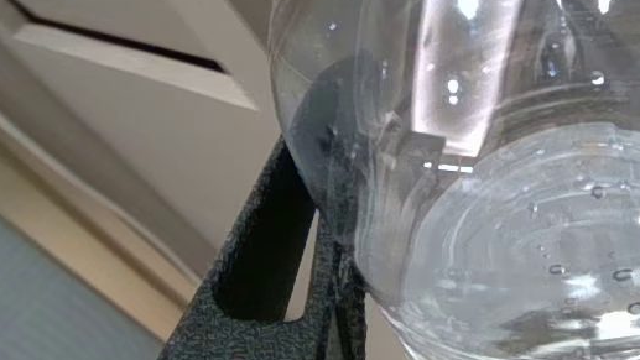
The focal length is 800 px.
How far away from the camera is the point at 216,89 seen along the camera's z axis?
438mm

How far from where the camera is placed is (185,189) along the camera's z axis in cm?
71.3

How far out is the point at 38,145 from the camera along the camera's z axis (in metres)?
0.74

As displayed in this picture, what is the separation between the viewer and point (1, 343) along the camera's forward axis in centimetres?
88.1

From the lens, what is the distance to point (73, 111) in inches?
28.54

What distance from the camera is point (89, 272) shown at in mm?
905

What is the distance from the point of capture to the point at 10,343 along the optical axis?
886 millimetres

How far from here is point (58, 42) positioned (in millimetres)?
572

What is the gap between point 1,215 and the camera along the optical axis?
32.54 inches
